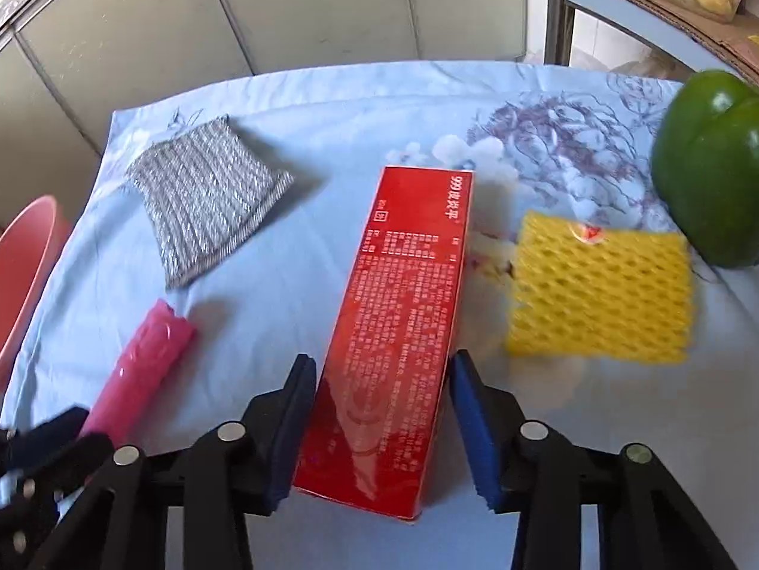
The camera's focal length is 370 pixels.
Question: I need the width of the red carton. In millimeters, please. A rough figure will do. Format: JSON
Answer: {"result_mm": 40}

Question: Need depth of the red carton from the camera. In millimeters, please. A rough figure will do. Format: JSON
Answer: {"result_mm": 120}

